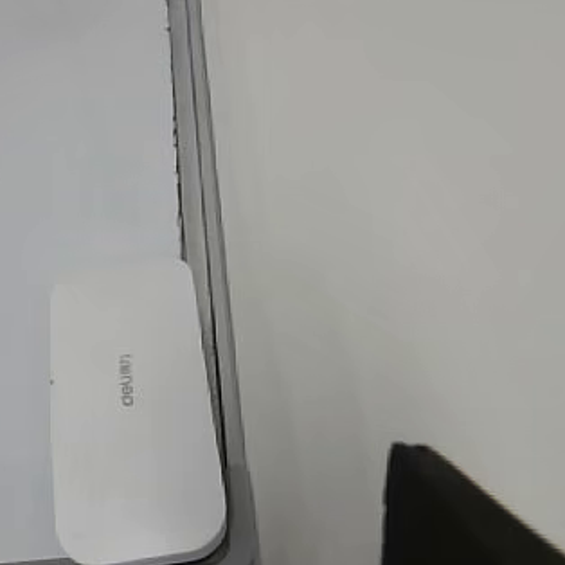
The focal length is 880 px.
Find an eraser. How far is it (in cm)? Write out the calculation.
Position in the image: (132, 412)
Edges: (51, 428), (211, 405)
Apparent span = √((211 − 51)² + (428 − 405)²) = 162 px
Actual span ≈ 6.3 cm
Distance from the camera = focal length × actual span ÷ apparent span = 880 × 6.3 ÷ 162 = 34.2 cm
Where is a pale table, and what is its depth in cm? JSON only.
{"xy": [461, 195], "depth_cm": 41.9}
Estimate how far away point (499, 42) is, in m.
0.474
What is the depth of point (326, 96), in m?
0.467
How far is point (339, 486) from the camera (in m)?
0.347
